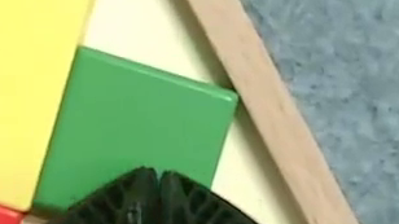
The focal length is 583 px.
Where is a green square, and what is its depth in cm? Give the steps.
Pixel: (133, 127)
Endpoints: (55, 125), (214, 173)
Span in pixels = sqrt((214 - 55)^2 + (173 - 125)^2) = 166 px
Physical span: about 3.5 cm
Distance = focal length * physical span / span in pixels = 583 * 3.5 / 166 = 12.3 cm
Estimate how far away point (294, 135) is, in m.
0.125
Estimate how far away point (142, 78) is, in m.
0.124
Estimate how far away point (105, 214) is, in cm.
11.0
